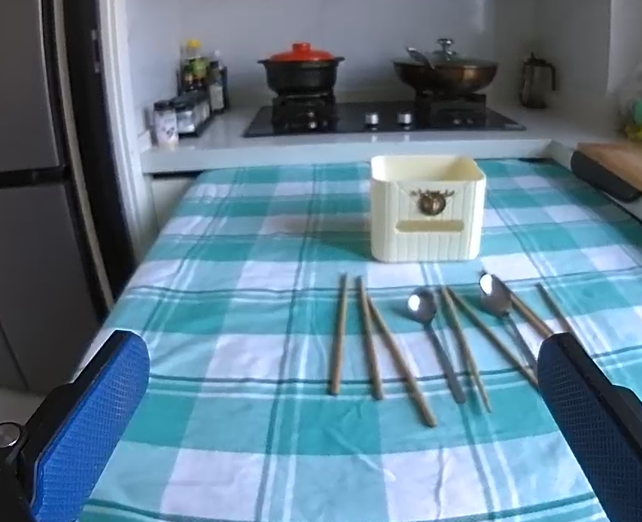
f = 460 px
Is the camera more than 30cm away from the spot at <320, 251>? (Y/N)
Y
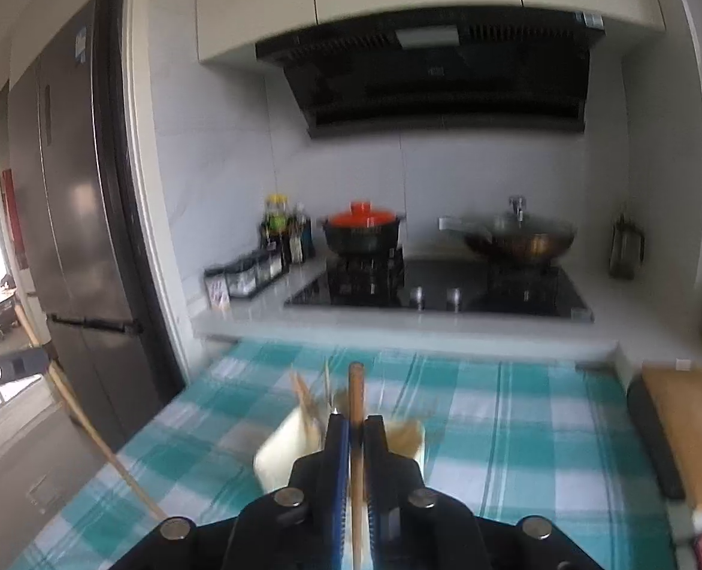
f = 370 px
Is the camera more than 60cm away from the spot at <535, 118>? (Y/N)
Y
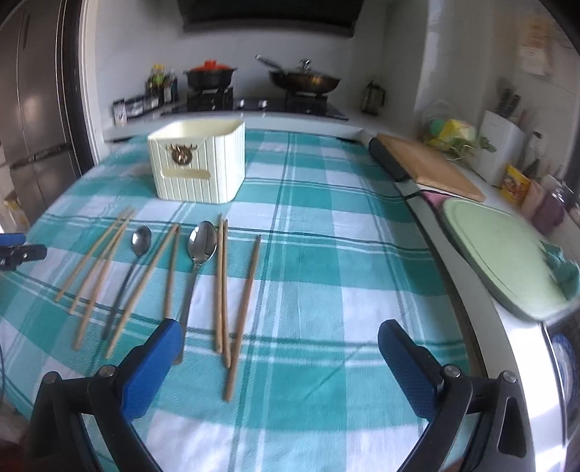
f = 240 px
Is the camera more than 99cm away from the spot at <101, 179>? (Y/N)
N
